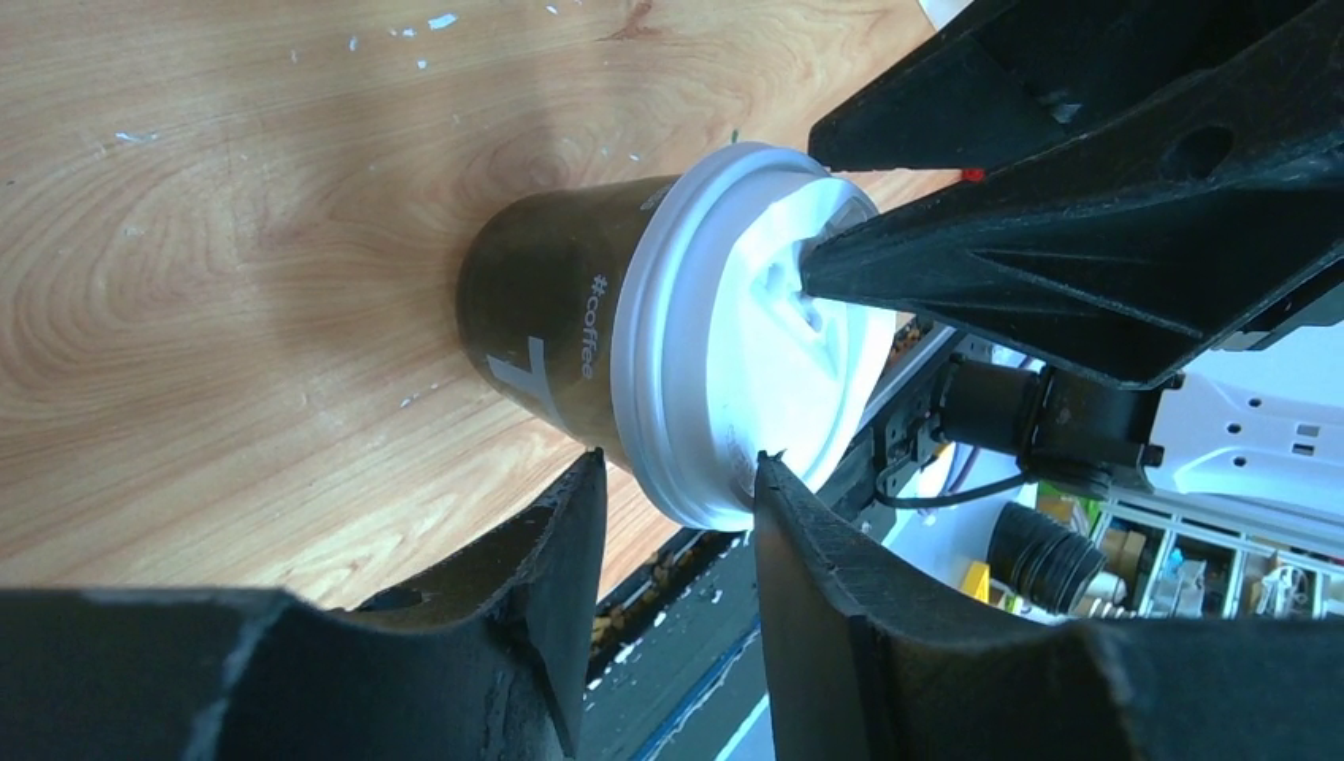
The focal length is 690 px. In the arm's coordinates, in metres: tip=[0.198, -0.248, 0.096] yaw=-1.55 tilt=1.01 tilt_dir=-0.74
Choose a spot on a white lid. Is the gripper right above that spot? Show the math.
White lid: at (748, 360)
Where the gripper would land: (677, 467)
Gap right in the picture ≈ 0.007 m
Gap up in the picture ≈ 0.024 m
Picture right, in the arm's axes = (cos(yaw), sin(yaw)) = (cos(-1.55), sin(-1.55)) = (0.021, -1.000)
Picture up, in the arm's axes = (-sin(yaw), cos(yaw)) = (1.000, 0.021)
Move = gap right · picture right + gap up · picture up = 0.007 · (0.021, -1.000) + 0.024 · (1.000, 0.021) = (0.024, -0.006) m
New position = tip + move = (0.198, -0.248) + (0.024, -0.006) = (0.222, -0.254) m
Distance to move = √(0.024² + (-0.006)²) = 0.025 m
Lined up (within 0.02 m)? 0.025 ≥ 0.02, so no
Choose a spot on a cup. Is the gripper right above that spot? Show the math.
Cup: at (645, 328)
Where the gripper would land: (677, 467)
Gap right in the picture ≈ -0.013 m
Gap up in the picture ≈ 0.032 m
Picture right, in the arm's axes = (cos(yaw), sin(yaw)) = (cos(-1.55), sin(-1.55)) = (0.021, -1.000)
Picture up, in the arm's axes = (-sin(yaw), cos(yaw)) = (1.000, 0.021)
Move = gap right · picture right + gap up · picture up = -0.013 · (0.021, -1.000) + 0.032 · (1.000, 0.021) = (0.032, 0.014) m
New position = tip + move = (0.198, -0.248) + (0.032, 0.014) = (0.230, -0.234) m
Distance to move = √(0.032² + 0.014²) = 0.035 m
Lined up (within 0.02 m)? 0.035 ≥ 0.02, so no
